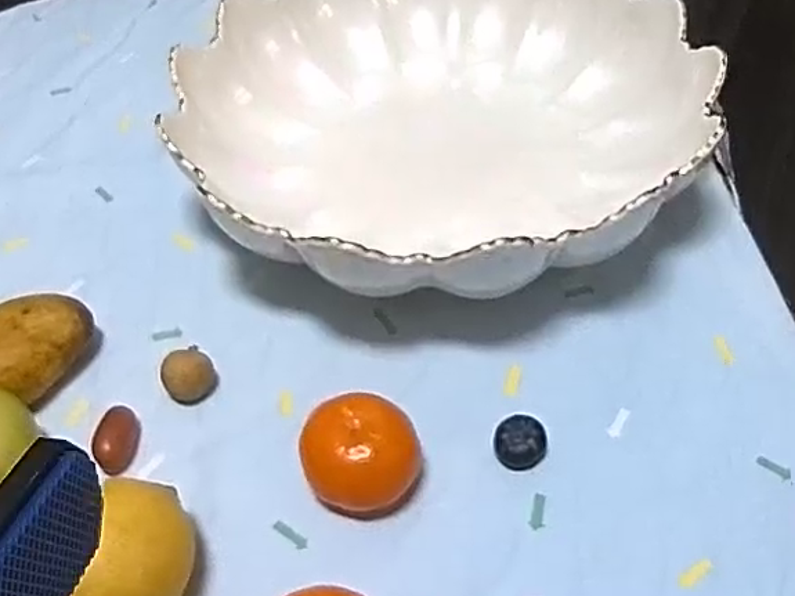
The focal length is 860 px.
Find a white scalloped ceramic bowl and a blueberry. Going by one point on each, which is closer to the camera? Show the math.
White scalloped ceramic bowl: pixel (479, 119), depth ≈ 48.3 cm
Blueberry: pixel (517, 443), depth ≈ 32.0 cm
Comparison: 32.0 < 48.3
Closer: blueberry
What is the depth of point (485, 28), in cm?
51.8
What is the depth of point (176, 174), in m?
0.460
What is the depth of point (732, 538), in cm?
29.3
